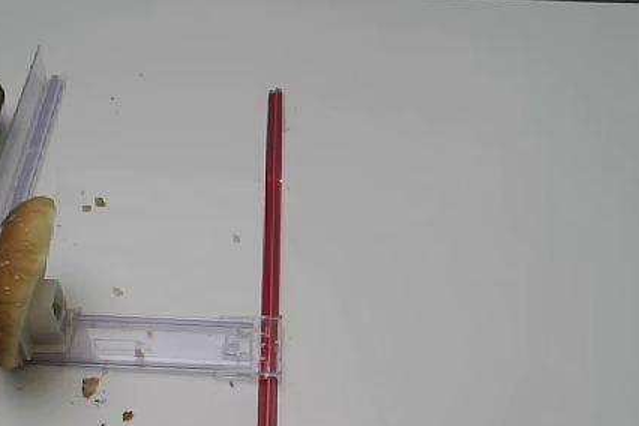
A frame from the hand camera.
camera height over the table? About 34.0cm.
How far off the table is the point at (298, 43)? About 0.0cm.
